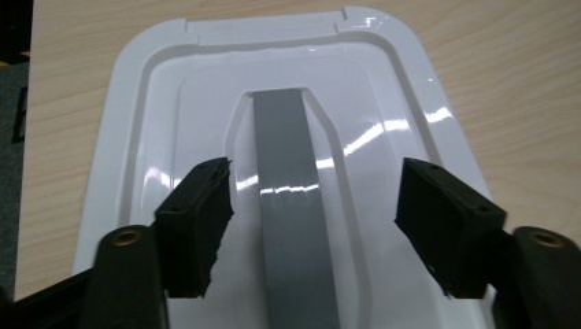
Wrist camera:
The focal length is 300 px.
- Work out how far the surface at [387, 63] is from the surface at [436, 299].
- 120 millimeters.
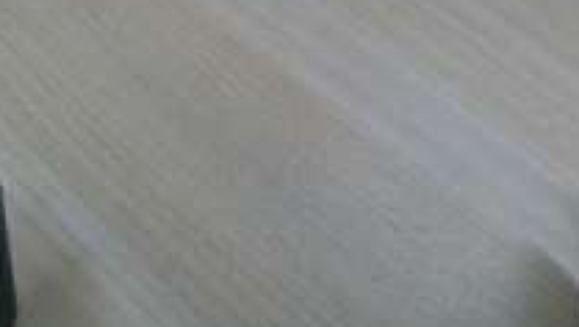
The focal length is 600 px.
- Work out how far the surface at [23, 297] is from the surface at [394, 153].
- 69 millimeters.
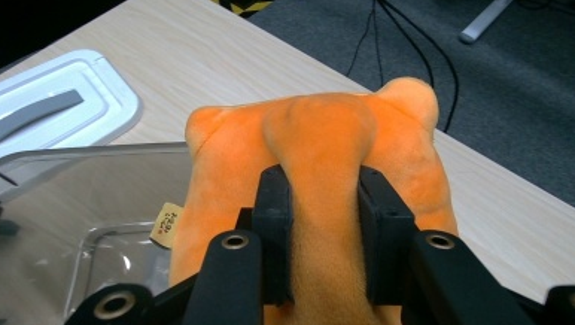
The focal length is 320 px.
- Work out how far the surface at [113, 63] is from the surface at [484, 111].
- 1346 millimeters.
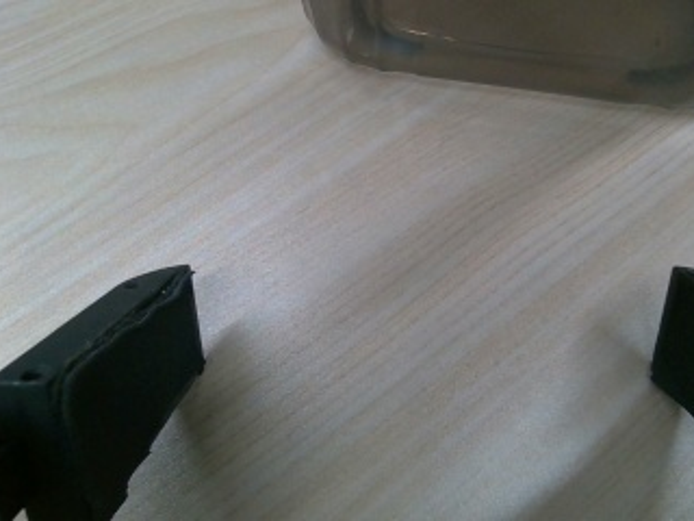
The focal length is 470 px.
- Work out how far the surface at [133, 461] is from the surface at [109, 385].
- 13 millimeters.
